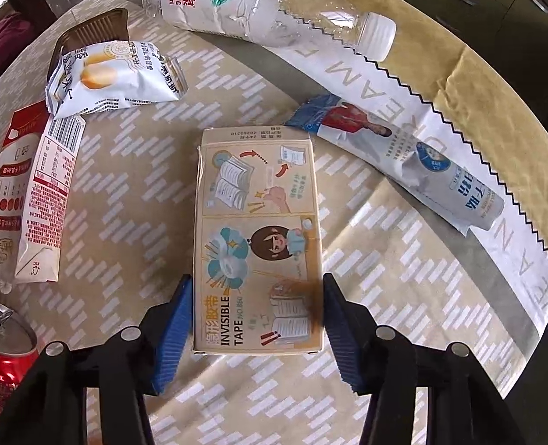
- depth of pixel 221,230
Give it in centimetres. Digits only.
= 11.8
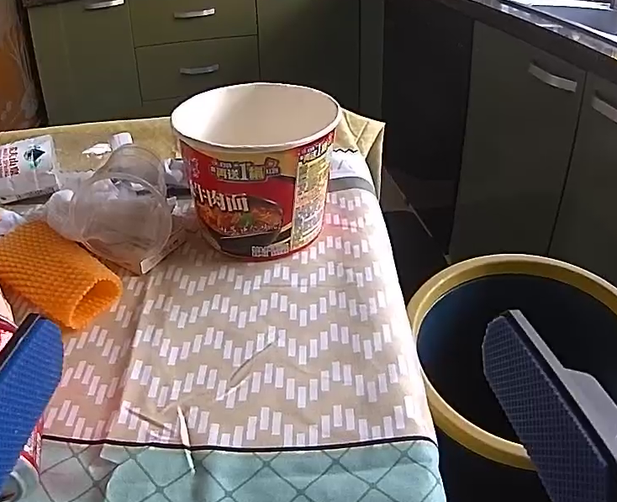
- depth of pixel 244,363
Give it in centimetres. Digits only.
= 32.3
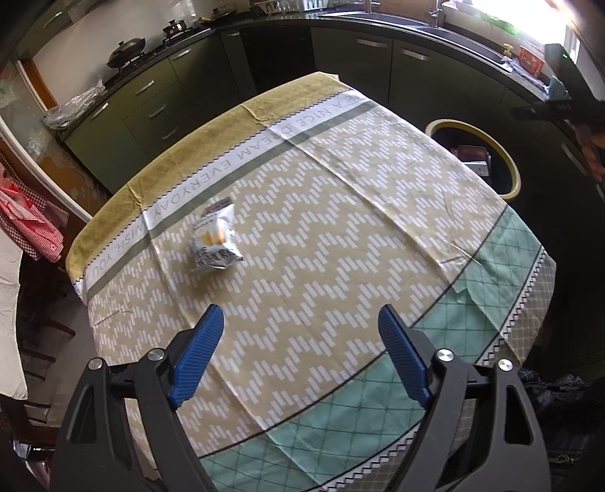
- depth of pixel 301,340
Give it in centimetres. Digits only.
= 20.3
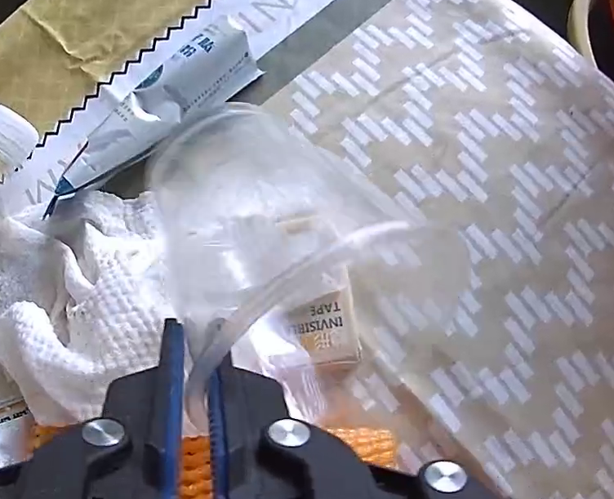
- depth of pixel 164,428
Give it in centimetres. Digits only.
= 8.3
